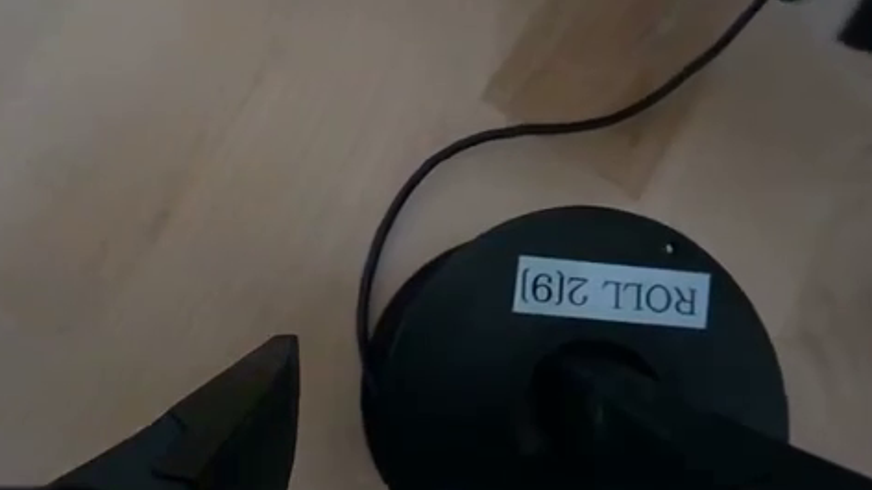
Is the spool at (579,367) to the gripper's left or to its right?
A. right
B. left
A
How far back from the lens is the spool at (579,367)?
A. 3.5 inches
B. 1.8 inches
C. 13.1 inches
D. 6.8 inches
A
